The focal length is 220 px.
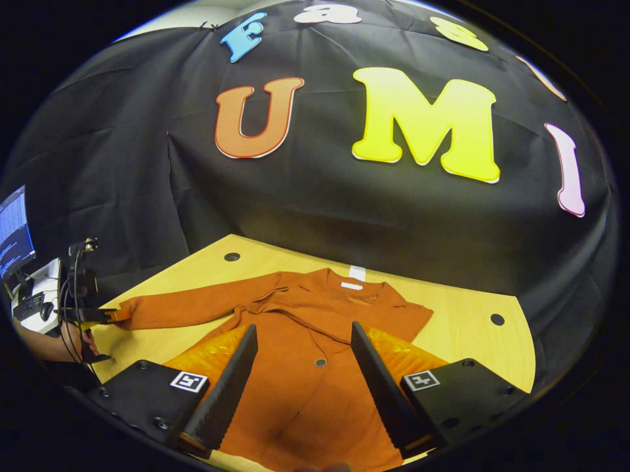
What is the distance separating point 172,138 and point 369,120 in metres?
0.651

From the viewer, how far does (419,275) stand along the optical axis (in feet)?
1.831

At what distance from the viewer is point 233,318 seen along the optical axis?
1.279 feet

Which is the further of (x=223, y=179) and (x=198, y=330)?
(x=223, y=179)

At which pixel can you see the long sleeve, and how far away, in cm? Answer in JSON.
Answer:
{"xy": [179, 309], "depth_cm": 40.1}

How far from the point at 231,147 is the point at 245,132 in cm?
6.7

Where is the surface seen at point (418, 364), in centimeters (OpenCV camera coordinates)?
(5.5, 7.5, 8.0)

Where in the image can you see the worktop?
(474, 341)

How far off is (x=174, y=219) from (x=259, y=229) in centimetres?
37.7

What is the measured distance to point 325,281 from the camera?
1.761 ft

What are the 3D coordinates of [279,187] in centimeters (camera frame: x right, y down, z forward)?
(-9.7, -15.6, 57.1)

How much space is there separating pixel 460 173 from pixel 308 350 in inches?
20.44

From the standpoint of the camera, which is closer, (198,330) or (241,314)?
(198,330)

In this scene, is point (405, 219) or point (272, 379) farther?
point (405, 219)

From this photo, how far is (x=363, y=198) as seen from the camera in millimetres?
493

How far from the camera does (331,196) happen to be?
1.719ft

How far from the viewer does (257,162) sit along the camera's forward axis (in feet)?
1.842

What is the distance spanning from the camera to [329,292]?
1.668 feet

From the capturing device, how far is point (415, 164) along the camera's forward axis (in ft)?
1.334
